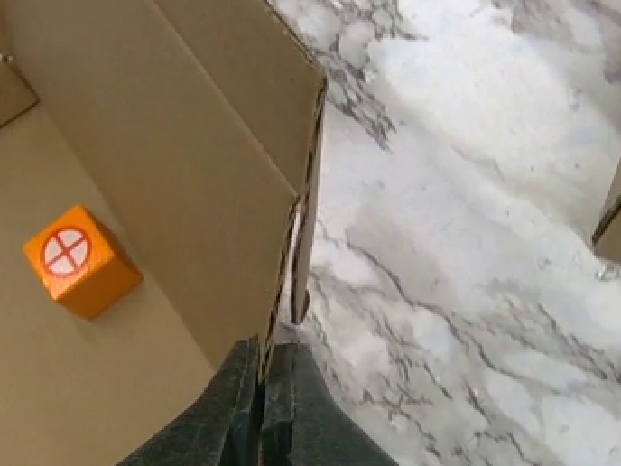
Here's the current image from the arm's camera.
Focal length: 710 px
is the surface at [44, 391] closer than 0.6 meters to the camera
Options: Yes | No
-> Yes
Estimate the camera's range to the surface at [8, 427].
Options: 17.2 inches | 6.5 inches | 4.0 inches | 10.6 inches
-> 10.6 inches
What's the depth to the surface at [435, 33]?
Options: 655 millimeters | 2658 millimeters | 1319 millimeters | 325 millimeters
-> 325 millimeters
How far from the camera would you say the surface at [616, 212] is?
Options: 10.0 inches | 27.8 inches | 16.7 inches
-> 10.0 inches
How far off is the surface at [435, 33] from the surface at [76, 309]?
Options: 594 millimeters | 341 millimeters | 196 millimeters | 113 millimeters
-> 196 millimeters
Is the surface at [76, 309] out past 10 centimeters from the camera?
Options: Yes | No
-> Yes
